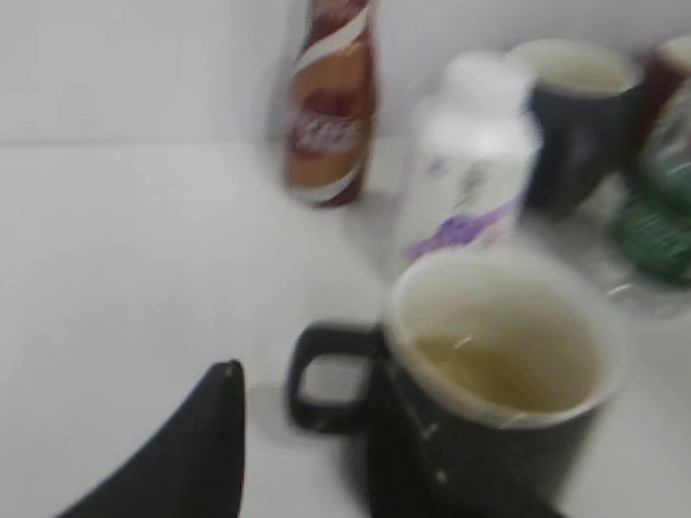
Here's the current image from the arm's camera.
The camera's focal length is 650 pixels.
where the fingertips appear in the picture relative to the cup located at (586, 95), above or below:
Below
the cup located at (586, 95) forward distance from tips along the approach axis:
279 mm
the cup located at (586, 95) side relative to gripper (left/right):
Right
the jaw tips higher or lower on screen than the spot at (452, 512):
Higher
